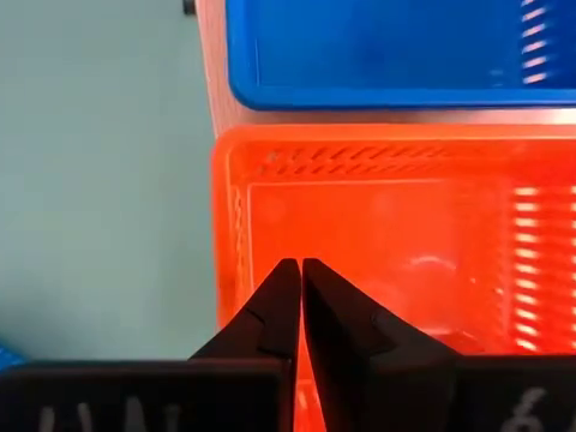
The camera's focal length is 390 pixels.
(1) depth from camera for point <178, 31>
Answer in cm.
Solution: About 30.5 centimeters.
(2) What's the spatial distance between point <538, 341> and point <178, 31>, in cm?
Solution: About 31.3 centimeters.
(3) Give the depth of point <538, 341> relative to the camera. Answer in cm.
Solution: About 18.9 centimeters.
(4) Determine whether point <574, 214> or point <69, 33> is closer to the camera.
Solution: Point <574, 214>.
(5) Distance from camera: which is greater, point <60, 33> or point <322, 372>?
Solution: Point <60, 33>.
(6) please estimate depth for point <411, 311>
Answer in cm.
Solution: About 19.0 centimeters.
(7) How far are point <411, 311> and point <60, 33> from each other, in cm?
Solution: About 30.9 centimeters.
